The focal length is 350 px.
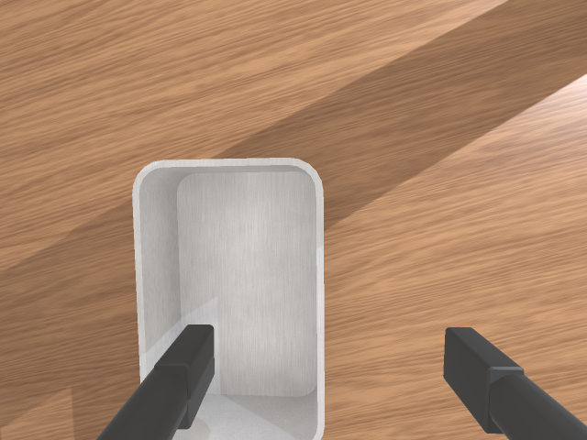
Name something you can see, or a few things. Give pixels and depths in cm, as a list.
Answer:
- bin (238, 287): 22.7 cm

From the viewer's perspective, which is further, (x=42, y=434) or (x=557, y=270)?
(x=42, y=434)

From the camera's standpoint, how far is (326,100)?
0.714 feet

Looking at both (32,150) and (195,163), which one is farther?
(32,150)

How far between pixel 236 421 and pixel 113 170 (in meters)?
0.18

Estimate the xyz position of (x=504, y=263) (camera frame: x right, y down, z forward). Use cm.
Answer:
(13.2, 2.7, 21.6)

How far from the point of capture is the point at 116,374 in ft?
0.79

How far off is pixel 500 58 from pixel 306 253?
0.545 ft

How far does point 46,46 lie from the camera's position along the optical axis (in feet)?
0.75

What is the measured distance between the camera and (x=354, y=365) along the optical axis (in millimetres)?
228

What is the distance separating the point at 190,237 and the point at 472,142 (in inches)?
7.39

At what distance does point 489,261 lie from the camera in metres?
0.22

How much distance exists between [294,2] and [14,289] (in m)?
0.27

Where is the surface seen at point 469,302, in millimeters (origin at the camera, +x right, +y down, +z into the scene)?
(111, 53, 219)

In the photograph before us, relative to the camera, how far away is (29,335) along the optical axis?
24.5 centimetres

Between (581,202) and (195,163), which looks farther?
(581,202)

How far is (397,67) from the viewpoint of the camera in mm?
213

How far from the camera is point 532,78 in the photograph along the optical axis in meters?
0.21
